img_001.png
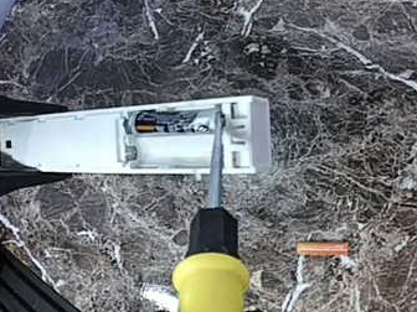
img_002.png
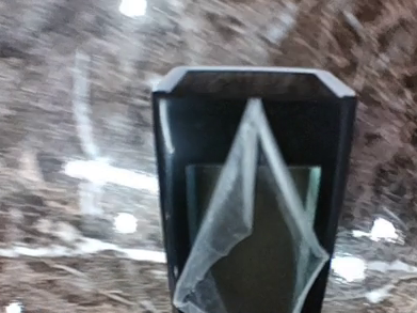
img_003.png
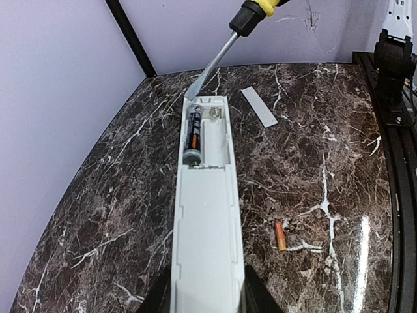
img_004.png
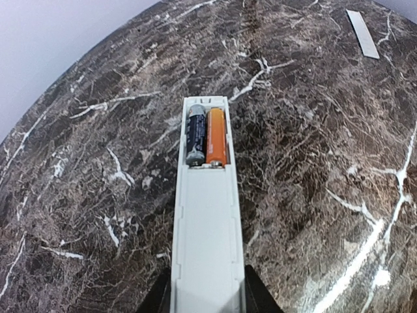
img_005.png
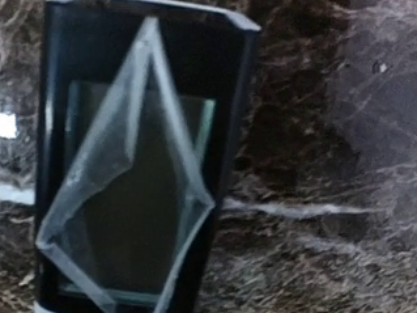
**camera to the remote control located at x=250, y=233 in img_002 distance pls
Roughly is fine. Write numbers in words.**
Fifty-nine millimetres.

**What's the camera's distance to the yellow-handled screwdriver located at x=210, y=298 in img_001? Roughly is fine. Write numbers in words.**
Ninety-one millimetres.

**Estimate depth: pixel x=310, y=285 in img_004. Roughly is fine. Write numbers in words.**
One hundred sixty-four millimetres.

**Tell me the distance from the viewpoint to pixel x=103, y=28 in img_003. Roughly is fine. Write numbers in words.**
Six hundred twelve millimetres.

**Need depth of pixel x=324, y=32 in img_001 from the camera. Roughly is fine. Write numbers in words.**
Three hundred eighty-five millimetres.

